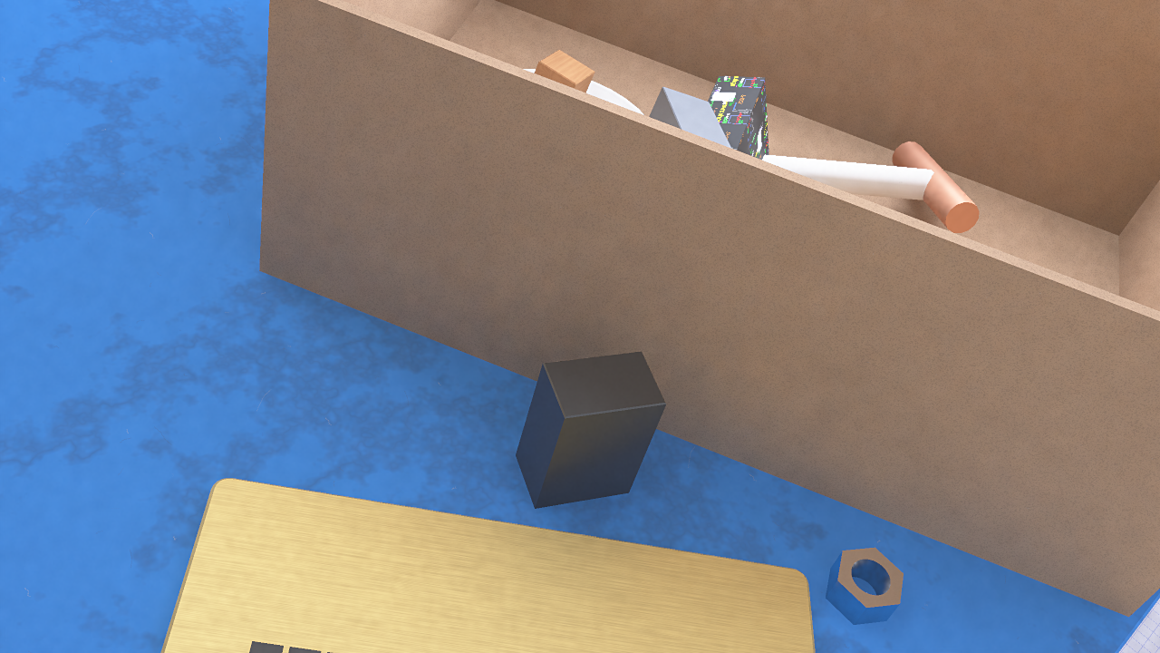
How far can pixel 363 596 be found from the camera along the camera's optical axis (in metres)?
0.66

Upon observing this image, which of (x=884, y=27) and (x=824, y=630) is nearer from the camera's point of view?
(x=824, y=630)

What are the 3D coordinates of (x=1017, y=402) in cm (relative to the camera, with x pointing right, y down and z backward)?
(24.4, 4.2, -68.6)

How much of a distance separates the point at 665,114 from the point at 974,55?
0.983 ft

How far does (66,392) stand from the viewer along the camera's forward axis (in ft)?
2.35

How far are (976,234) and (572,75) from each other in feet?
1.16

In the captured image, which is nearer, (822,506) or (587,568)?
(587,568)

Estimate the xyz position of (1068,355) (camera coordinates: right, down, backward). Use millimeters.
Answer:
(260, 15, -654)

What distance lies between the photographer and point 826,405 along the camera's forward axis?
2.406 ft

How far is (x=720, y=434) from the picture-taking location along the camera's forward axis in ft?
2.55

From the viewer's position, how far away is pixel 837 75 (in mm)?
1027

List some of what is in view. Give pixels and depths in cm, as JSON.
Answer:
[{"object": "box", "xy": [588, 428], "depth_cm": 68.3}]

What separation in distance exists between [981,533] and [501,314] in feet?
1.08

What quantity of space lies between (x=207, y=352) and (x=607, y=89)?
406 mm

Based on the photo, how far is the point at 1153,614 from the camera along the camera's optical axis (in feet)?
6.33

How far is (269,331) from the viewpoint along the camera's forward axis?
0.78m

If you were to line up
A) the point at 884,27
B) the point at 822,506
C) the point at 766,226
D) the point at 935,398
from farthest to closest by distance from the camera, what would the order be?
the point at 884,27, the point at 822,506, the point at 935,398, the point at 766,226

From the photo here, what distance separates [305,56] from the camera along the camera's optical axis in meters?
0.68
